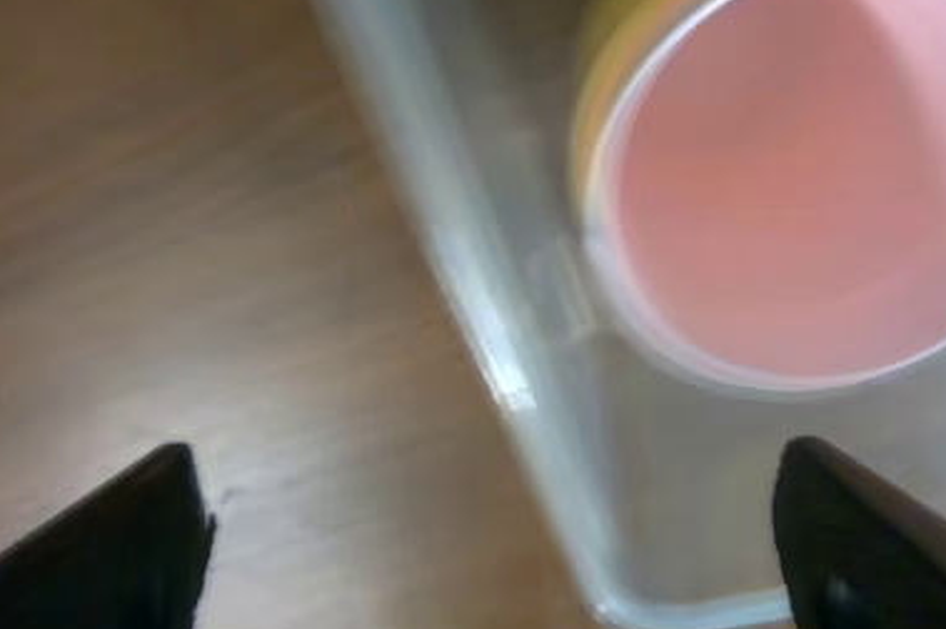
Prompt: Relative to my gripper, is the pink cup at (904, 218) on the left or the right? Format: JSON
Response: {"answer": "right"}

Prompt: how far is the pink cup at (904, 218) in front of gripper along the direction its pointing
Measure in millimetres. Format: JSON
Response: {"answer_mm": 59}

